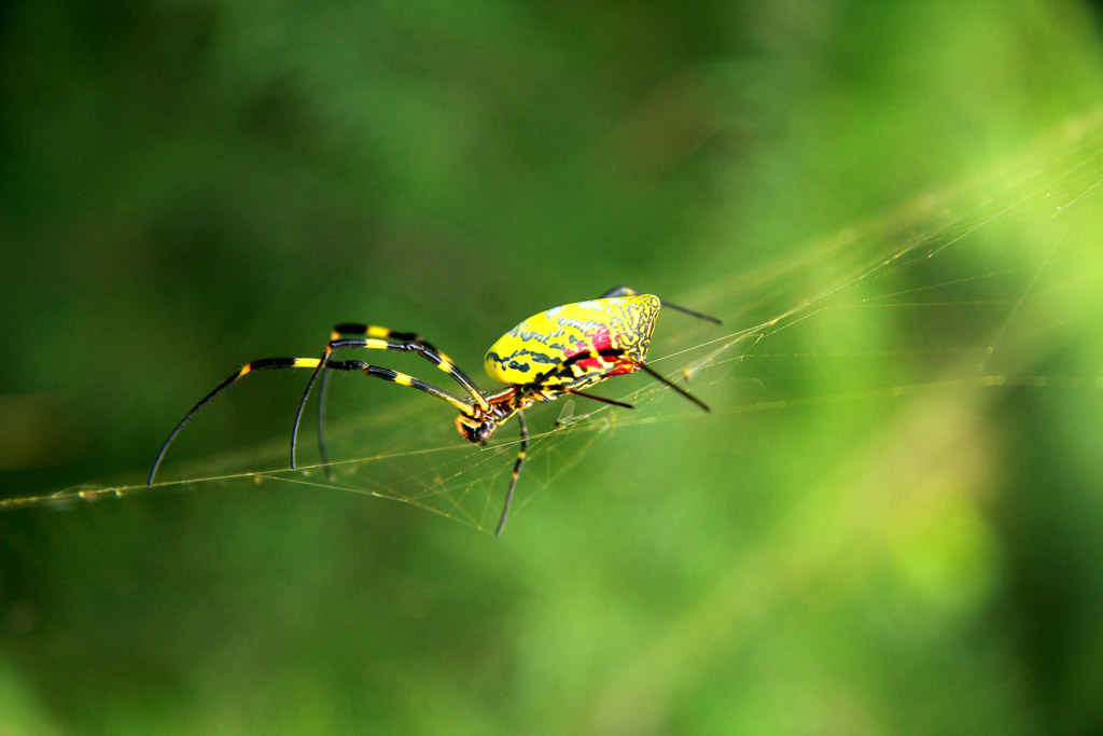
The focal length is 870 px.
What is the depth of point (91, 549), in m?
0.13
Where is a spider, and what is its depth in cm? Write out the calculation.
Position in the image: (510, 361)
Opposite edges: (175, 427), (717, 321)
Apparent size = sqrt((717 - 175)**2 + (427 - 321)**2) = 552 px
Physical size ~ 6.3 cm
Depth = focal length * physical size / apparent size = 870 * 6.3 / 552 = 9.9 cm
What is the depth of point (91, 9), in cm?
14.3
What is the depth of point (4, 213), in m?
0.14
